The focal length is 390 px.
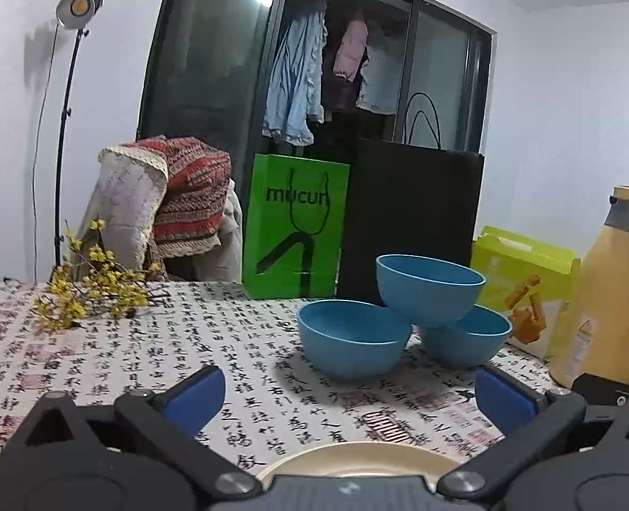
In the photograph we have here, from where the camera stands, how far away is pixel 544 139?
2.581 m

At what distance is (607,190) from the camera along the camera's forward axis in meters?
2.113

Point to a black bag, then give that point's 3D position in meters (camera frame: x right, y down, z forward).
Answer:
(410,221), at (0.188, -0.068, 0.754)

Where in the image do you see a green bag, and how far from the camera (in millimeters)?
(295,226), 745 millimeters

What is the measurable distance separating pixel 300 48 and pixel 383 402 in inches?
111.69

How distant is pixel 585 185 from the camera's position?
228.2 cm

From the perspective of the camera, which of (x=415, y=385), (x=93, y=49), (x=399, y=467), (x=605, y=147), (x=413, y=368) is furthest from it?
(x=605, y=147)

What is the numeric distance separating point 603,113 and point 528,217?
3.376 feet

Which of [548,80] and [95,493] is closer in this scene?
[95,493]

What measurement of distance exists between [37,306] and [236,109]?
182.2 cm

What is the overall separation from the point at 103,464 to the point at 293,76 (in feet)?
9.814

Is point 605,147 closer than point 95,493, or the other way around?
point 95,493

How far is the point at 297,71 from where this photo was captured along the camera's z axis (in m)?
2.695

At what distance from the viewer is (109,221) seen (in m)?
1.087

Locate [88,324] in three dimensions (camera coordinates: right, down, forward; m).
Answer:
(-0.354, 0.102, 0.533)

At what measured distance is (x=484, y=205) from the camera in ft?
9.249

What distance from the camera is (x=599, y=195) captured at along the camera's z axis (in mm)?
2176

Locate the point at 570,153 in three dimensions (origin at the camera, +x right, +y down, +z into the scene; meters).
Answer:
(1.857, -0.777, 2.373)

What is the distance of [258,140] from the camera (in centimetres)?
221.3
